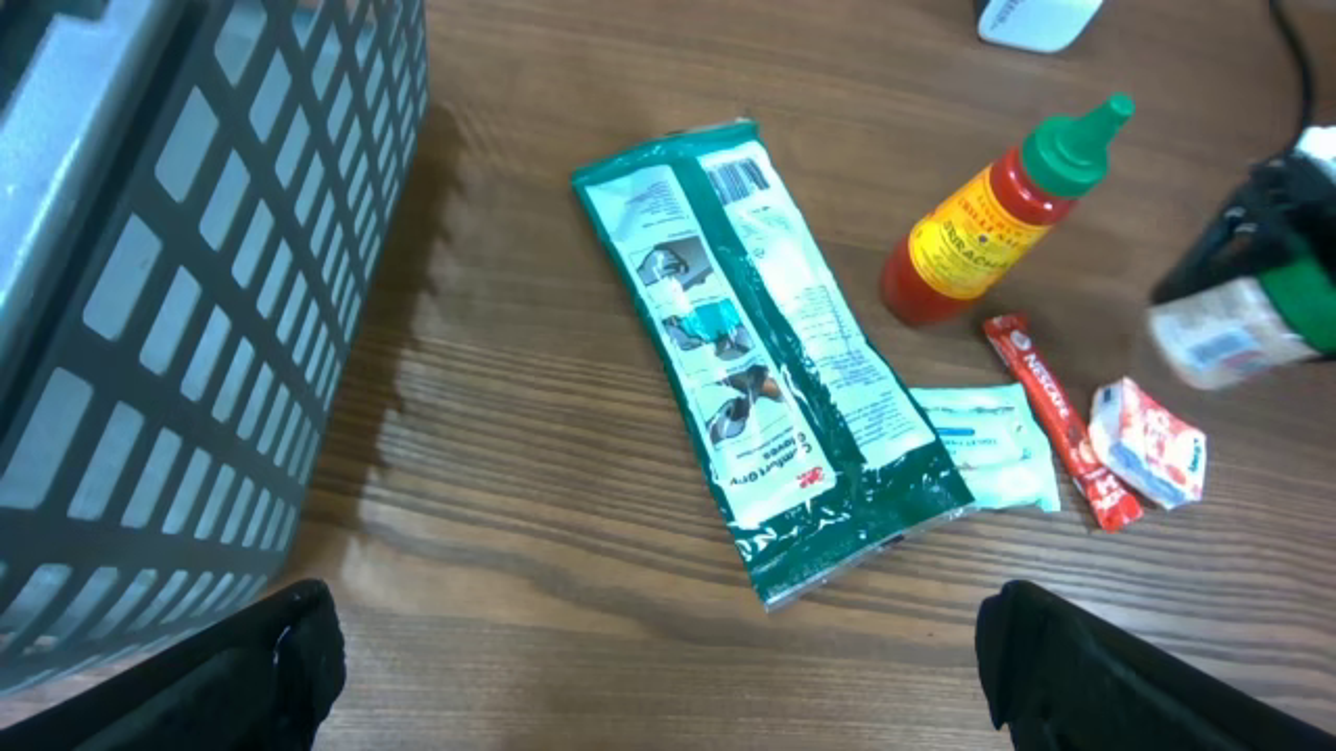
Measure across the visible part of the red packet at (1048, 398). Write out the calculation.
Physical span ~ 15.1 cm
Edge pixels: (1000, 317), (1124, 523)
Span in the image = sqrt((1124 - 1000)**2 + (523 - 317)**2) = 240 px
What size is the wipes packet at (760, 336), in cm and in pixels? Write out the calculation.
Physical span ~ 29.4 cm
Edge pixels: (663, 138), (867, 552)
Span in the image = sqrt((867 - 663)**2 + (552 - 138)**2) = 462 px
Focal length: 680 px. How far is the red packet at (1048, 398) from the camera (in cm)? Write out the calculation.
Distance from the camera = focal length * physical span / span in the image = 680 * 15.1 / 240 = 42.8 cm
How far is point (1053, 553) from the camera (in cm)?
41.7
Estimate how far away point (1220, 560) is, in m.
0.44
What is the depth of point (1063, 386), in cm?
46.0
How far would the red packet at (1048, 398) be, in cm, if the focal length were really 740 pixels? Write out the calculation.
Distance from the camera = focal length * physical span / span in the image = 740 * 15.1 / 240 = 46.6 cm
